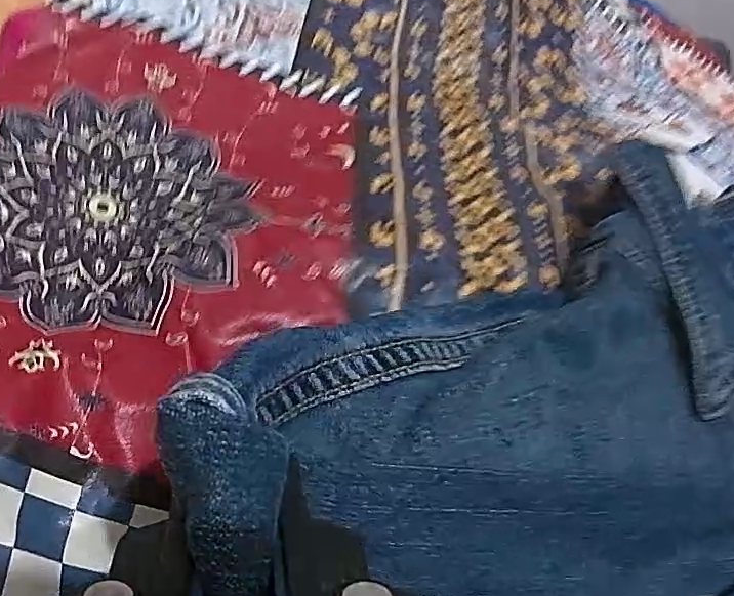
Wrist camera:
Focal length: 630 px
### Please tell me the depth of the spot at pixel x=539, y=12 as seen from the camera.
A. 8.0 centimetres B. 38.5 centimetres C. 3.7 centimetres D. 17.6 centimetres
B.

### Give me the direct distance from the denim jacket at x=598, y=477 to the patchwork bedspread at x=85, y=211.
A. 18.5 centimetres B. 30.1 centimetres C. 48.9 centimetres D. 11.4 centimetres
A.

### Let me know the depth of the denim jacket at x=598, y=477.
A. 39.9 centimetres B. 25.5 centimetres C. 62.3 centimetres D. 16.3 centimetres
D.

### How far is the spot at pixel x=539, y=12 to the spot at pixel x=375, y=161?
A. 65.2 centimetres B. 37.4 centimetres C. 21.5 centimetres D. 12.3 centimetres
C.

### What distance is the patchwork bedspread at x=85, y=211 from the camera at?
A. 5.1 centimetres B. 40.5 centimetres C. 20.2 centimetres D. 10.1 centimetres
C.

